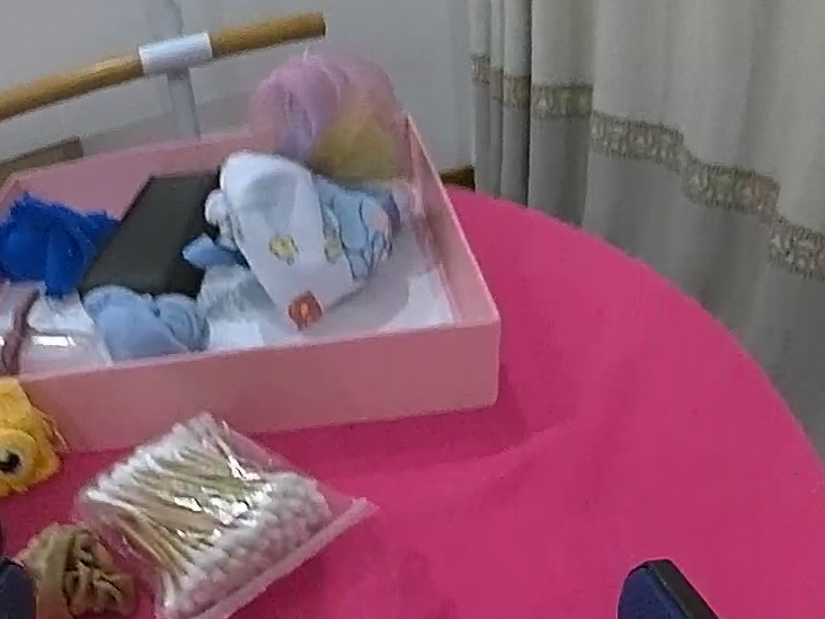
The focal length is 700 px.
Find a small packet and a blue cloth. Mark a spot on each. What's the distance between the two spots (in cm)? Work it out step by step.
Small packet: pixel (207, 513), depth ≈ 24.6 cm
Blue cloth: pixel (139, 325), depth ≈ 31.4 cm
Offset in the image plane ≈ 8.4 cm
Depth offset = 31.4 − 24.6 = 6.8 cm
Total distance = √(offset in the image plane² + depth offset²) = √(8.4² + 6.8²) = 10.8 cm
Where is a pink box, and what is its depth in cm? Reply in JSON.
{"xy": [420, 370], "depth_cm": 28.6}
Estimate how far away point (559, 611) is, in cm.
22.3
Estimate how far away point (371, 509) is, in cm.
25.7
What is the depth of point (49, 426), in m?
0.282
